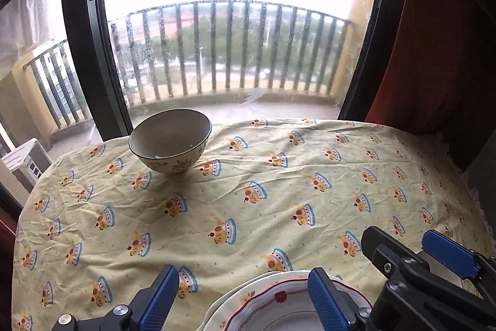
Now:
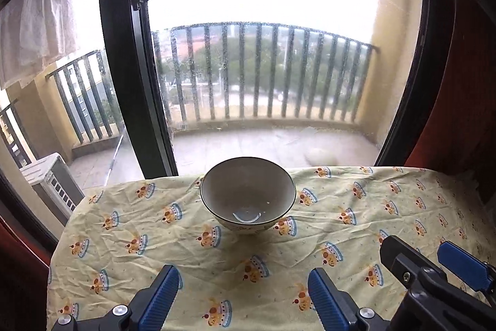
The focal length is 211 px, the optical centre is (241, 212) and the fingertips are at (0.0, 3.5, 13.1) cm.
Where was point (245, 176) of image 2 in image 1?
[172, 125]
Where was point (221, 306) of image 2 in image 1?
[142, 238]
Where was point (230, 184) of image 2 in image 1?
[158, 133]
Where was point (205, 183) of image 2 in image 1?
[134, 133]
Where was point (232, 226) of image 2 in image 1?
[151, 164]
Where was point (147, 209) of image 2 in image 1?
[96, 165]
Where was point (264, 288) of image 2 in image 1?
[181, 221]
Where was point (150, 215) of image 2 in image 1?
[98, 170]
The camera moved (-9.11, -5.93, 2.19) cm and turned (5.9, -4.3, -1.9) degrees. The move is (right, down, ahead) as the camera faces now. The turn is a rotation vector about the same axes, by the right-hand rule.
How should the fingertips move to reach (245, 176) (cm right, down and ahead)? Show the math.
Same point in image 1: (172, 125)
Lens distortion: too large to triangulate
Depth by eye ≈ 31.8 cm
Right of the camera ≈ 0.6 cm
Down from the camera ≈ -5.6 cm
Offset = (right, down, depth) - fingertips = (0.6, -5.6, 31.8) - (0.0, 3.5, 13.1) = (0.6, -9.1, 18.7) cm
Between the fingers? no
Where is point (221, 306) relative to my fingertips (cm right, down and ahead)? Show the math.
Same point in image 1: (142, 238)
Lens distortion: too large to triangulate
Depth by eye ≈ 24.5 cm
Right of the camera ≈ -2.5 cm
Down from the camera ≈ 11.7 cm
Offset = (right, down, depth) - fingertips = (-2.5, 11.7, 24.5) - (0.0, 3.5, 13.1) = (-2.5, 8.2, 11.4) cm
Between the fingers? no
